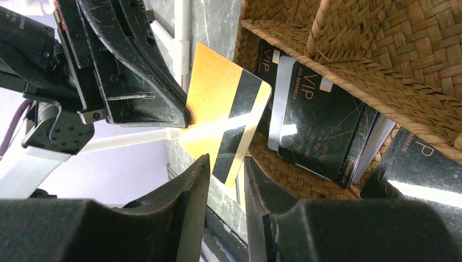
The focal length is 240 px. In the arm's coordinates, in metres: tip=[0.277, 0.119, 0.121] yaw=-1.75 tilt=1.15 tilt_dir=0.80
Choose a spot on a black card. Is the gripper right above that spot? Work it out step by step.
Black card: pixel (323, 111)
Going straight down, the gripper lands at: (236, 157)
Gap right in the image ≈ 0.000 m
Gap up in the image ≈ 0.020 m
Image right, in the arm's axes = (cos(yaw), sin(yaw)) = (cos(-1.75), sin(-1.75)) = (-0.178, -0.984)
Image up, in the arm's axes = (-sin(yaw), cos(yaw)) = (0.984, -0.178)
Move = gap right × image right + gap up × image up = 0.000 × (-0.178, -0.984) + 0.020 × (0.984, -0.178) = (0.020, -0.004) m
Target = tip + move = (0.277, 0.119) + (0.020, -0.004) = (0.297, 0.115) m
Length of the move = √(0.020² + (-0.004)²) = 0.02040 m
Lined up (within 0.02 m)? 0.02040 ≥ 0.02, so no
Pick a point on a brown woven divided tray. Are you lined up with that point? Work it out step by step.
Brown woven divided tray: pixel (381, 45)
Going straight down, the gripper lands at: (236, 157)
Gap right in the image ≈ 0.020 m
Gap up in the image ≈ 0.069 m
Image right, in the arm's axes = (cos(yaw), sin(yaw)) = (cos(-1.75), sin(-1.75)) = (-0.178, -0.984)
Image up, in the arm's axes = (-sin(yaw), cos(yaw)) = (0.984, -0.178)
Move = gap right × image right + gap up × image up = 0.020 × (-0.178, -0.984) + 0.069 × (0.984, -0.178) = (0.064, -0.032) m
Target = tip + move = (0.277, 0.119) + (0.064, -0.032) = (0.341, 0.087) m
Length of the move = √(0.064² + (-0.032)²) = 0.072 m
Lined up (within 0.02 m)? 0.072 ≥ 0.02, so no
